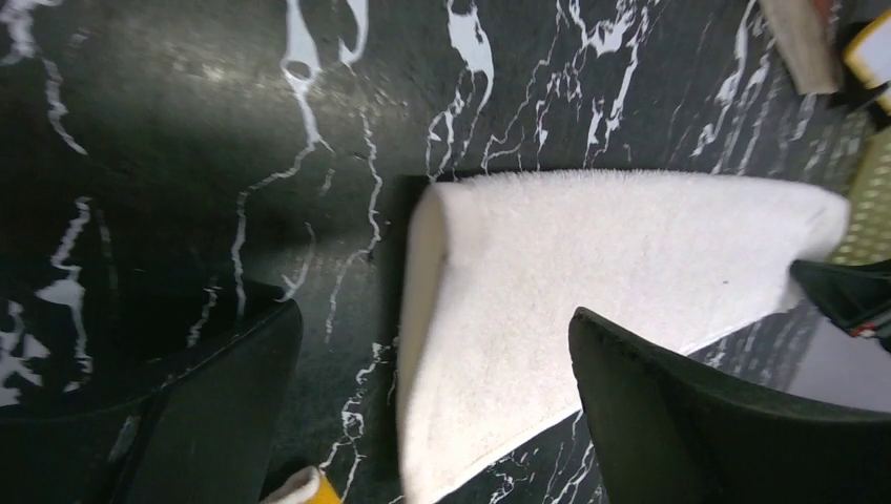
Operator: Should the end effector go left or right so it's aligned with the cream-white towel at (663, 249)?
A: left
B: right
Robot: B: right
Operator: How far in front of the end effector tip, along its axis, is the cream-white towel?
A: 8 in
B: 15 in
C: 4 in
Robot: C: 4 in
